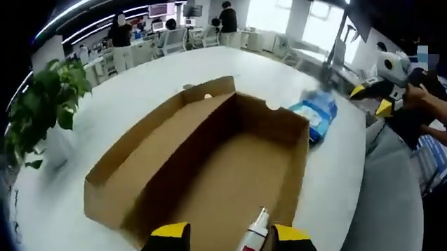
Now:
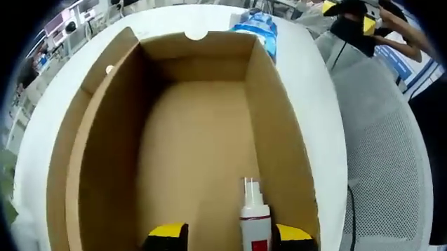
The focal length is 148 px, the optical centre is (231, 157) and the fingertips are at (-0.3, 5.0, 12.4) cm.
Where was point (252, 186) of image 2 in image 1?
[264, 215]
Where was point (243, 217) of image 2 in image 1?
[249, 229]
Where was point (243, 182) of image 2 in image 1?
[261, 210]
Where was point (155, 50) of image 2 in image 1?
[243, 103]
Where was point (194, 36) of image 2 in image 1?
[270, 106]
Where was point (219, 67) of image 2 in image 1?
[278, 134]
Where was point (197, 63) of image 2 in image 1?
[267, 123]
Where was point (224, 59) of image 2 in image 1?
[284, 130]
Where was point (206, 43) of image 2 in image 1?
[276, 114]
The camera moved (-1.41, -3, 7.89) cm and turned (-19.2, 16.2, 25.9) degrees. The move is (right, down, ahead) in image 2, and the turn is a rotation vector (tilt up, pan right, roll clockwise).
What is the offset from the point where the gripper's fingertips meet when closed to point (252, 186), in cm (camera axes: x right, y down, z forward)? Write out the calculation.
Match in image 1: (264, 215)
Lens distortion: too large to triangulate
Estimated depth ≈ 14.1 cm
Right of the camera ≈ 2.1 cm
Down from the camera ≈ 2.9 cm
Offset = (right, down, depth) − fingertips = (2.1, 2.9, 14.1) − (-0.3, 5.0, 12.4) = (2.4, -2.1, 1.7) cm
Would closing now pinch that exact spot? no
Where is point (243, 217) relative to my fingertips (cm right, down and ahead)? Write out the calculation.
Match in image 1: (249, 229)
Lens distortion: small
Without the rotation = (249, 229) rotated by (19.2, -16.2, -25.9) degrees = (224, 171)
Parallax in y = 171 − 217 = -46 px
Pixels from centre = 171 − 157 = 14 px
Depth = (focal length × move down − pixels from centre × move ahead) ÷ parallax = (148 × (-3) − 14 × 7.89) ÷ (-46) = (-444 − 110.46) ÷ (-46) = -554.46 ÷ (-46) = 12.1 cm
Right of the camera ≈ 1.0 cm
Down from the camera ≈ 5.2 cm
Offset = (right, down, depth) − fingertips = (1.0, 5.2, 12.1) − (-0.3, 5.0, 12.4) = (1.3, 0.2, -0.3) cm
Would closing now pinch that exact spot? yes
